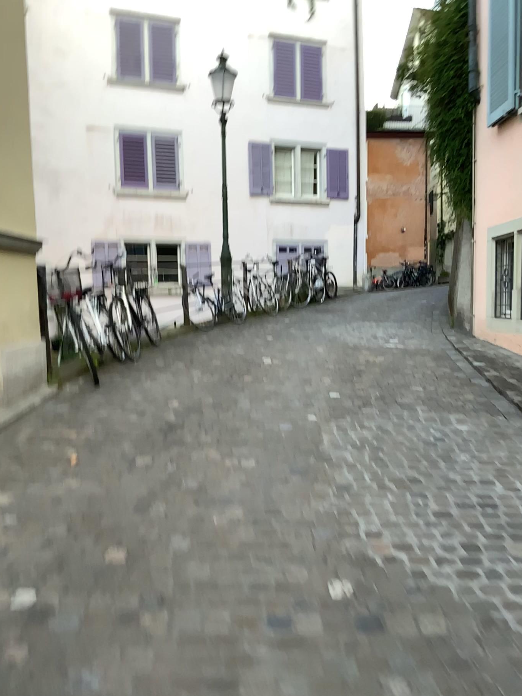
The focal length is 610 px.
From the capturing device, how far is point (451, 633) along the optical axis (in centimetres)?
205

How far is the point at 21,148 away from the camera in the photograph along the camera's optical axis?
453 centimetres

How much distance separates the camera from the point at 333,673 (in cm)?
187

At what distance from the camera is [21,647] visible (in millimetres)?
1960

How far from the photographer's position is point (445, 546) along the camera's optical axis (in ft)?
8.48

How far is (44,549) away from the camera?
253 cm

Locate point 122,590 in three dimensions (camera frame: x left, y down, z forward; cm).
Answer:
(50, 88, 226)

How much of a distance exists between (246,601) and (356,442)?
1.74 metres

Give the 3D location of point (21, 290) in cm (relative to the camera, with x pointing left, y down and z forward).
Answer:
(181, -44, 465)

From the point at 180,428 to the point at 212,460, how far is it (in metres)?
0.59

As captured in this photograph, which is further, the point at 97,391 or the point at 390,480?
the point at 97,391

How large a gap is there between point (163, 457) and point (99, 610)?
140cm

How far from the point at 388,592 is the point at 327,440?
1607mm

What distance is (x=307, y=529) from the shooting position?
2726 mm

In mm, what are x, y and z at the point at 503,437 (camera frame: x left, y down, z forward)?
(-1563, 576, 3962)

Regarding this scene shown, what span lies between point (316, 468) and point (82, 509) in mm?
1246

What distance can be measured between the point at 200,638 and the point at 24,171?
3741 mm

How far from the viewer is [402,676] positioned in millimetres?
1851

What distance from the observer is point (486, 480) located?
10.6 ft
